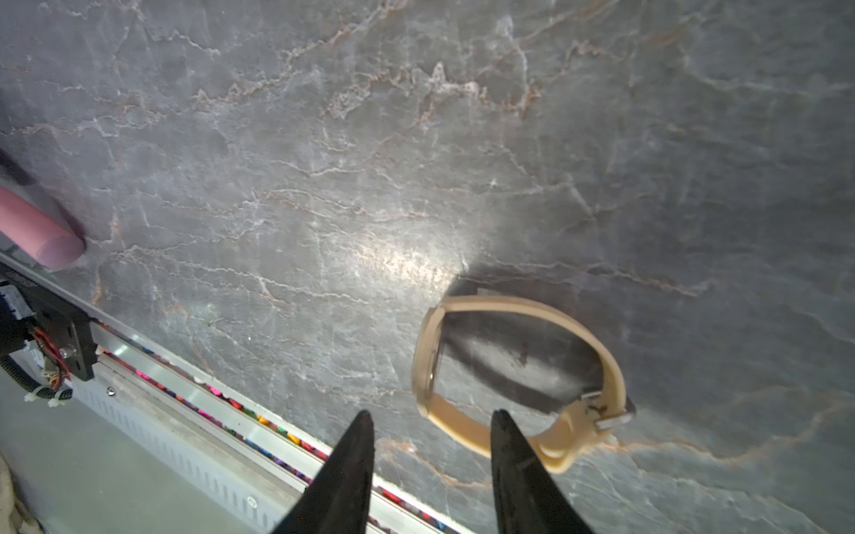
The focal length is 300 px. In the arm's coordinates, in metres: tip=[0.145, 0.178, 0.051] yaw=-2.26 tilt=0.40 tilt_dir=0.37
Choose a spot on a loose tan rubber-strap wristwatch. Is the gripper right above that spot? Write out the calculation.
Loose tan rubber-strap wristwatch: pixel (509, 303)
Going straight down, the gripper lands at: (465, 355)
Gap right in the image: about 0.018 m
Gap up in the image: about 0.028 m
Image right, in the arm's axes = (cos(yaw), sin(yaw)) = (cos(-2.26), sin(-2.26)) = (-0.636, -0.772)
Image up, in the arm's axes = (-sin(yaw), cos(yaw)) = (0.772, -0.636)
Move = gap right * image right + gap up * image up = 0.018 * (-0.636, -0.772) + 0.028 * (0.772, -0.636) = (0.010, -0.032) m
New position = tip + move = (0.145, 0.178) + (0.010, -0.032) = (0.155, 0.146) m
Length of the move = sqrt(0.010^2 + (-0.032)^2) = 0.034 m
Lined up (within 0.02 m)? 0.034 >= 0.02, so no
